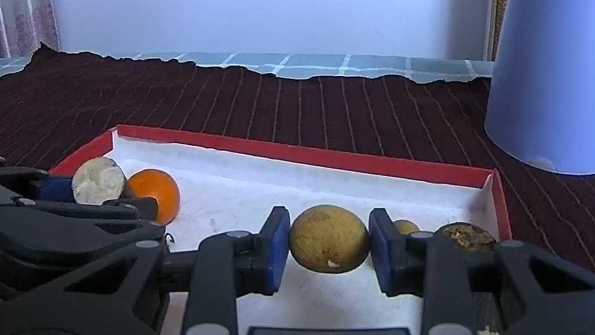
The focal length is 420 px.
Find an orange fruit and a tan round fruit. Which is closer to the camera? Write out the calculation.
Orange fruit: at (150, 182), depth ≈ 26.2 cm
Tan round fruit: at (329, 239), depth ≈ 12.8 cm
Comparison: 12.8 < 26.2
Answer: tan round fruit
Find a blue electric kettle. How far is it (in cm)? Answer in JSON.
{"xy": [569, 92], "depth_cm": 30.5}
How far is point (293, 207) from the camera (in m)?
0.291
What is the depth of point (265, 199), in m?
0.301
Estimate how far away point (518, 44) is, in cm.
33.6
